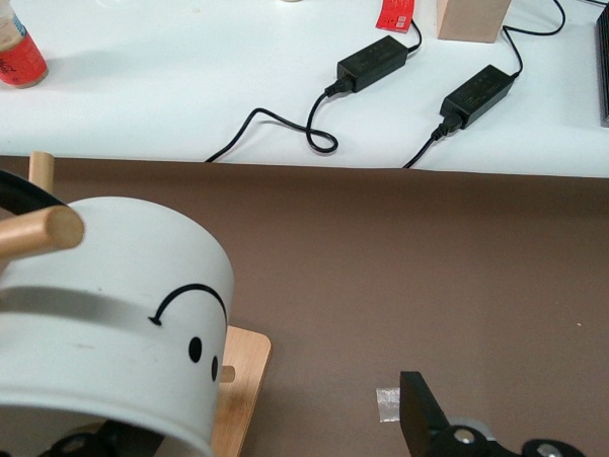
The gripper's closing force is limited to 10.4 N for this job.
Prompt: What depth would a depth sensor at the camera report for point (154,295)? Measure in centimetres. Leave out the unit.
Response: 13.2

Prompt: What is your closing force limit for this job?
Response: My closing force limit is 10.4 N.

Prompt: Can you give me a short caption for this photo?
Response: A white container with a simple drawn face sits near a white surface with black power adapters.

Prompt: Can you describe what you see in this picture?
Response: I see a white container with a drawn face and wooden pegs over a brown surface, black robot-like parts at the bottom, and a white tabletop with two black power adapters, cables and a bottle with a red label.

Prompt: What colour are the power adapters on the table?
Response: The power adapters are black.

Prompt: Of point (33,305) and point (582,62), which is a longer way from the camera?
Response: point (582,62)

Prompt: Seen from the camera, which is farther off, the cup at (104,321) or point (332,184)?
Response: point (332,184)

